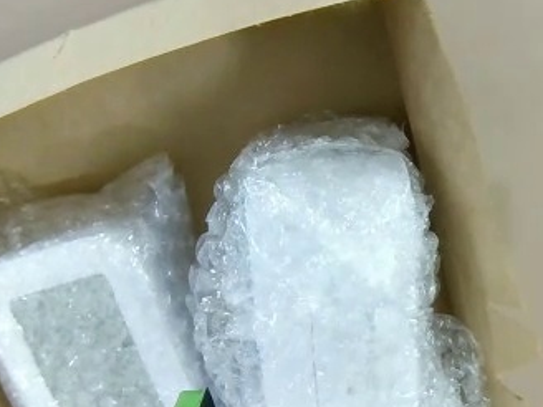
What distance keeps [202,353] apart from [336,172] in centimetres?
6.9

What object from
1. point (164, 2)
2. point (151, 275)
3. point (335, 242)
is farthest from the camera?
point (151, 275)

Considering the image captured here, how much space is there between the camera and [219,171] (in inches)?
9.22

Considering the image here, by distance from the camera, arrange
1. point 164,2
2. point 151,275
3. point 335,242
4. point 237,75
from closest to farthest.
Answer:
point 164,2
point 335,242
point 151,275
point 237,75

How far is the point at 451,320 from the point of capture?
7.05 inches

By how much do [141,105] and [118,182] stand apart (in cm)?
3.5

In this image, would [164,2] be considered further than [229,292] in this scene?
No

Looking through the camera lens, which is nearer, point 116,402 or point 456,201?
point 456,201

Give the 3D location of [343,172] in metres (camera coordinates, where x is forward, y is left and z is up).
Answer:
(0.160, -0.019, 0.008)

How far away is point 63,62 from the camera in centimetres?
14.3

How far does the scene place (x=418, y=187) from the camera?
162mm

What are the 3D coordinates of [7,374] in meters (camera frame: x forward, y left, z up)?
(0.199, 0.098, -0.060)

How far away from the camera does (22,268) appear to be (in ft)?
0.619

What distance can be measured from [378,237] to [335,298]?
20 millimetres

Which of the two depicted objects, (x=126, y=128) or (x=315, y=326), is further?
(x=126, y=128)

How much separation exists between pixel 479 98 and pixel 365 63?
47mm

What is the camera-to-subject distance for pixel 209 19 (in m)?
0.136

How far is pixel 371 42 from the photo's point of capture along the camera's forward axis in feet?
0.719

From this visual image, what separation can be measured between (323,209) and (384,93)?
0.273ft

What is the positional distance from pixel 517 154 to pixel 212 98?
0.122 metres

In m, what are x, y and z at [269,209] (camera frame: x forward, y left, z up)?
(0.157, 0.001, -0.001)

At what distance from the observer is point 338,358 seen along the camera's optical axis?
16.6 cm

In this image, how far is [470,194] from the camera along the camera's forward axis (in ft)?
0.503
